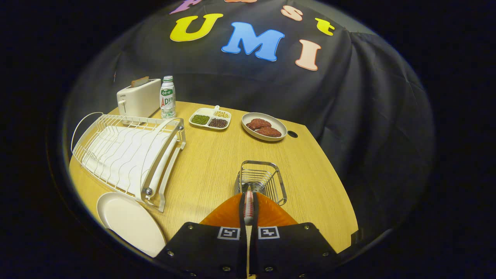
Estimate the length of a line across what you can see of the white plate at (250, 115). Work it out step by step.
Actual size ≈ 20.0 cm
Edges: (241, 120), (286, 133)
Size in the image = sqrt((286 - 241)^2 + (133 - 120)^2) = 47 px
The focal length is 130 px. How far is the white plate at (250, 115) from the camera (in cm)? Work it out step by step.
Depth = focal length * actual size / size in the image = 130 * 20.0 / 47 = 55.3 cm
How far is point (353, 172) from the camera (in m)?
0.633
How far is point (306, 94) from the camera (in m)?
0.745
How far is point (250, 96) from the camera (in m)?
0.745
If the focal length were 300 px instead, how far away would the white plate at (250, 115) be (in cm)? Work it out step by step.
Depth = focal length * actual size / size in the image = 300 * 20.0 / 47 = 127.7 cm
